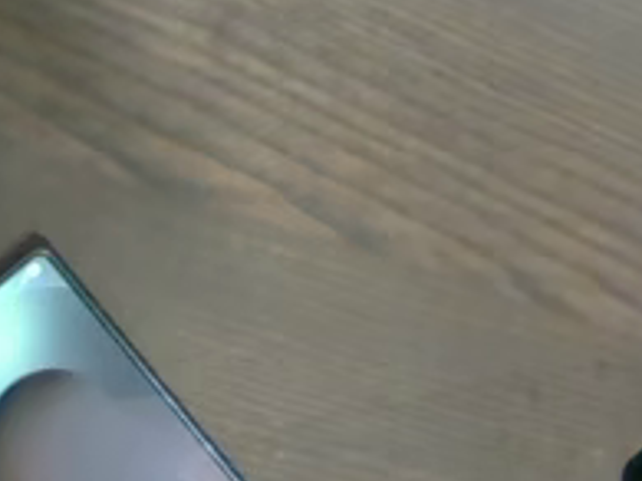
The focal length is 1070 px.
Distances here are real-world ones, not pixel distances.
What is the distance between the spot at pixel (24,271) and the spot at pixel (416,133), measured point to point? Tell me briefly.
Looks like 17.9 centimeters.
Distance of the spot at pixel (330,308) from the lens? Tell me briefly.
Its depth is about 41.6 centimeters.
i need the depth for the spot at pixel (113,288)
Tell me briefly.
37.4 centimeters from the camera.
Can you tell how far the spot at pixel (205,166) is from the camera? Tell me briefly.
The camera is 40.2 centimeters from the spot at pixel (205,166).
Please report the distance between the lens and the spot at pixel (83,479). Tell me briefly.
I'd say 35.3 centimeters.
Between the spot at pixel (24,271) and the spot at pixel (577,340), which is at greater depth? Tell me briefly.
The spot at pixel (577,340) is the more distant one.
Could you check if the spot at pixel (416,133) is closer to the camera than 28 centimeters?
No
